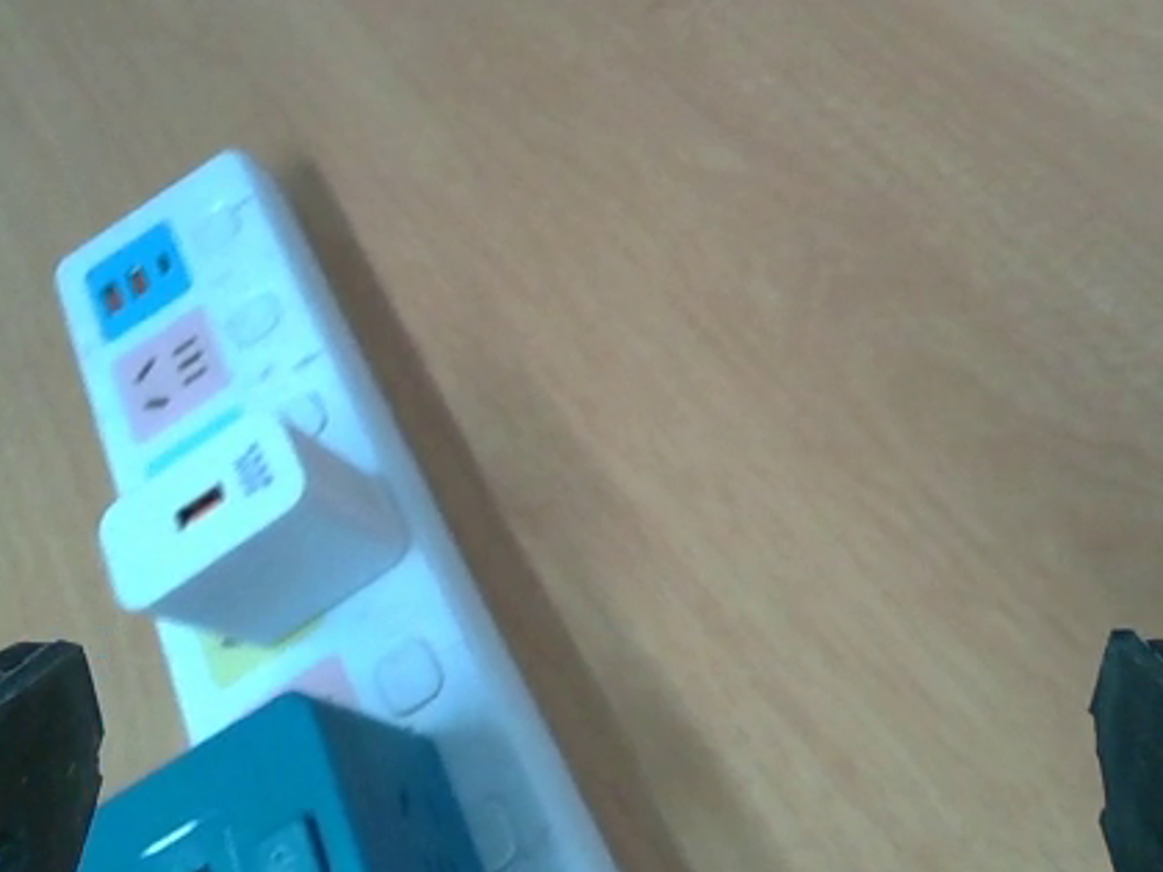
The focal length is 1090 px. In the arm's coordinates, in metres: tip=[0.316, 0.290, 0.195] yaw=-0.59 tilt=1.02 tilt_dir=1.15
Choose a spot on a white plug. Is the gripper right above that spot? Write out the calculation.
White plug: pixel (247, 521)
Spot straight below the gripper: (808, 865)
Offset right in the image ≈ -0.107 m
Offset up in the image ≈ 0.063 m
Image right, in the arm's axes = (cos(yaw), sin(yaw)) = (cos(-0.59), sin(-0.59)) = (0.831, -0.556)
Image up, in the arm's axes = (-sin(yaw), cos(yaw)) = (0.556, 0.831)
Move = offset right * image right + offset up * image up = -0.107 * (0.831, -0.556) + 0.063 * (0.556, 0.831) = (-0.054, 0.112) m
Target = tip + move = (0.316, 0.290) + (-0.054, 0.112) = (0.262, 0.402) m
Distance to move = sqrt((-0.054)^2 + 0.112^2) = 0.124 m
Lined up (within 0.02 m)? 0.124 >= 0.02, so no
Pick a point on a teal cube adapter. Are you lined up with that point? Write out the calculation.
Teal cube adapter: pixel (275, 862)
Spot straight below the gripper: (808, 865)
Offset right in the image ≈ -0.085 m
Offset up in the image ≈ -0.005 m
Image right, in the arm's axes = (cos(yaw), sin(yaw)) = (cos(-0.59), sin(-0.59)) = (0.831, -0.556)
Image up, in the arm's axes = (-sin(yaw), cos(yaw)) = (0.556, 0.831)
Move = offset right * image right + offset up * image up = -0.085 * (0.831, -0.556) + (-0.005) * (0.556, 0.831) = (-0.073, 0.043) m
Target = tip + move = (0.316, 0.290) + (-0.073, 0.043) = (0.243, 0.333) m
Distance to move = sqrt((-0.073)^2 + 0.043^2) = 0.085 m
Lined up (within 0.02 m)? 0.085 >= 0.02, so no
